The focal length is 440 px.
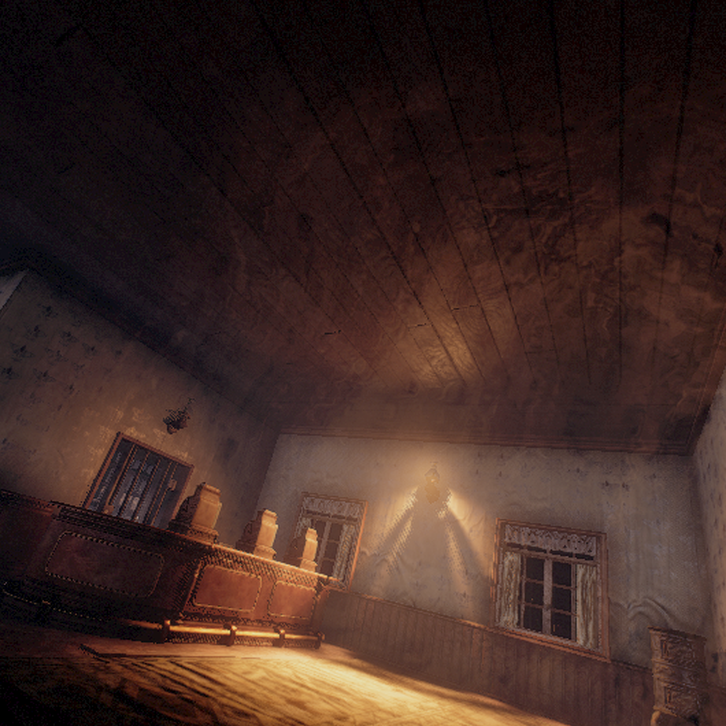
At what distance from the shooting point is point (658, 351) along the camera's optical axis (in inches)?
196

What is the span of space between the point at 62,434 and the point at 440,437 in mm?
6281

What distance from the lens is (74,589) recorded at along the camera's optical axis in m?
4.04

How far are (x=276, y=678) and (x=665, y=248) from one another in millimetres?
4987

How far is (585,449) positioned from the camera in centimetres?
728

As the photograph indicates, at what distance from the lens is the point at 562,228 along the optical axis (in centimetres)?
379

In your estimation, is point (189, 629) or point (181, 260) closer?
point (189, 629)

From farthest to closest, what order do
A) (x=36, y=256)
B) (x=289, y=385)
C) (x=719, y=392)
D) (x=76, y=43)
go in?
(x=289, y=385)
(x=36, y=256)
(x=719, y=392)
(x=76, y=43)

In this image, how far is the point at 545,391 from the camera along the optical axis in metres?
6.27

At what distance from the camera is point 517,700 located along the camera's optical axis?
5.99 meters

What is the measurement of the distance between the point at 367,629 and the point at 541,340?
218 inches

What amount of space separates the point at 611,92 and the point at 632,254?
1.51m

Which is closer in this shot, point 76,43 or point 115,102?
point 76,43

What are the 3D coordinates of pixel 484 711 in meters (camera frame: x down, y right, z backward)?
(3.90, 1.35, -4.87)

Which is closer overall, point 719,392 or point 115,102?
point 115,102

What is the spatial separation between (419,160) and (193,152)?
2007 mm

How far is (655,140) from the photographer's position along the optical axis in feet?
9.90

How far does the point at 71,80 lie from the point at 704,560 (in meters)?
8.83

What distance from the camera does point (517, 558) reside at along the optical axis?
22.6 feet

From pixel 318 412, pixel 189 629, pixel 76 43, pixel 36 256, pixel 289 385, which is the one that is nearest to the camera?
pixel 76 43

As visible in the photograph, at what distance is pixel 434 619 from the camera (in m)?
6.93

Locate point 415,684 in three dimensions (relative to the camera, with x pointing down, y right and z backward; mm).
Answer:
(4068, 662, -5494)

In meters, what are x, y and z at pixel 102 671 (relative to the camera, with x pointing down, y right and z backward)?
(2.03, -1.71, -2.78)
